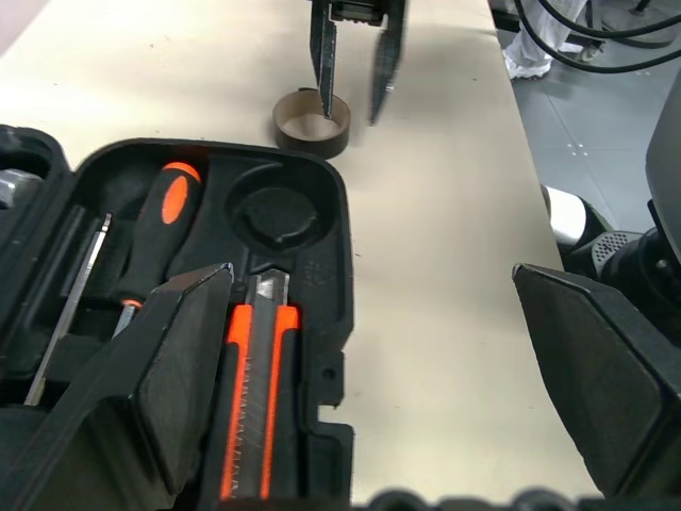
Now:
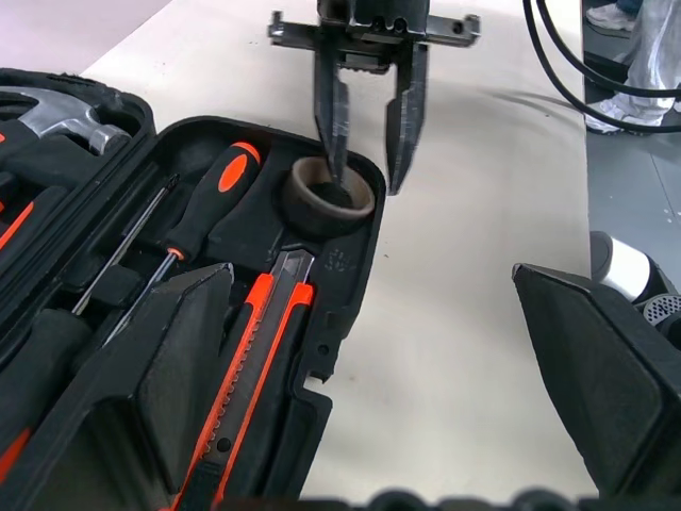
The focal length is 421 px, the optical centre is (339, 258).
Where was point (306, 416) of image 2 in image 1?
[330, 451]
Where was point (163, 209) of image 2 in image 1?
[104, 256]
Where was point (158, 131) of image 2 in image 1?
[73, 167]
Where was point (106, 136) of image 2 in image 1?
[11, 184]
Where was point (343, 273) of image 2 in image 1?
[324, 285]
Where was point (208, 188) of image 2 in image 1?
[151, 222]
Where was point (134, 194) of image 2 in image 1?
[65, 246]
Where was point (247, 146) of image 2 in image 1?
[183, 166]
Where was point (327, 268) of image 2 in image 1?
[306, 284]
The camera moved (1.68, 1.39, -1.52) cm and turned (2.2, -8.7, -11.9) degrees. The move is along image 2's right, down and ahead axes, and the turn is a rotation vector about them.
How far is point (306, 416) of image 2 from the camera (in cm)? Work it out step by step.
Match in image 1: (330, 451)
Lens distortion: small
Corrected for the turn = (330, 451) rotated by (-2.2, 8.7, 11.9) degrees = (352, 472)
Shift in y = 472 - 416 = 56 px
Pixels from centre = 472 - 258 = 214 px
Depth = (focal length · move down - pixels from centre · move ahead) / shift = (421 · 1.39 - 214 · (-1.52)) / 56 = (585.19 - (-325.28)) / 56 = 910.47 / 56 = 16.3 cm
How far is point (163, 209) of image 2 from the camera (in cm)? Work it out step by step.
Match in image 1: (104, 256)
Lens distortion: small
Corrected for the turn = (104, 256) rotated by (-2.2, 8.7, 11.9) degrees = (185, 233)
Shift in y = 233 - 209 = 24 px
Pixels from centre = 233 - 258 = -25 px
Depth = (focal length · move down - pixels from centre · move ahead) / shift = (421 · 1.39 - (-25) · (-1.52)) / 24 = (585.19 - 38) / 24 = 547.19 / 24 = 22.8 cm
